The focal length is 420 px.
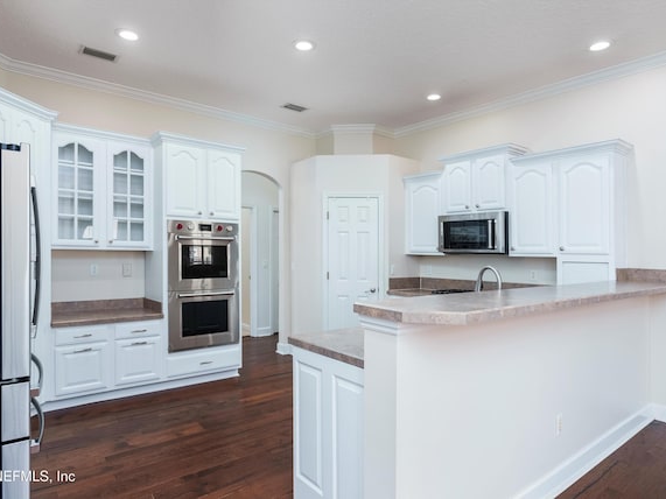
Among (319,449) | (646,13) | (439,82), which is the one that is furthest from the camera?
(439,82)

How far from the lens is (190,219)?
4.20 m

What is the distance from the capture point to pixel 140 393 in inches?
155

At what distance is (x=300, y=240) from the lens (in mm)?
5344

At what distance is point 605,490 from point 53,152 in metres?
4.75

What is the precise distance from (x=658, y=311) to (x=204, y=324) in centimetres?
409

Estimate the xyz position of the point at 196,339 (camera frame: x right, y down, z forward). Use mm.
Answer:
(-1396, 922, 4218)

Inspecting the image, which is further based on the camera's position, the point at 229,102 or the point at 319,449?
the point at 229,102

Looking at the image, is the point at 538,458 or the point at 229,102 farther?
the point at 229,102

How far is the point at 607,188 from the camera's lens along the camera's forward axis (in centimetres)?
348

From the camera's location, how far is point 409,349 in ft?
5.36

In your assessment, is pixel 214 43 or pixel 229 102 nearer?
pixel 214 43

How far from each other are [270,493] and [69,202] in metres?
3.07

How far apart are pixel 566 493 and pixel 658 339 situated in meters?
1.90

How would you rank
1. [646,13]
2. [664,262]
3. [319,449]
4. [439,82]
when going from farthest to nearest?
1. [439,82]
2. [664,262]
3. [646,13]
4. [319,449]

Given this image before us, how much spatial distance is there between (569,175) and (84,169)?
14.4 feet

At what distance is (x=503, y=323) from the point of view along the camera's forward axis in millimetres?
2040

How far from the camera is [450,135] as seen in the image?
5140mm

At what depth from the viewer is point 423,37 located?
3.25 meters

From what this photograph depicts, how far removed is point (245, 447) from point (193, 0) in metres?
3.04

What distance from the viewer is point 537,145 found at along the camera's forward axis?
14.2 ft

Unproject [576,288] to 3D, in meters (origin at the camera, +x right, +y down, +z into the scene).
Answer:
(1.50, 0.24, 2.63)

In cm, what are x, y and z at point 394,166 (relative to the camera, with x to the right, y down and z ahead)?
(75, -102, 515)
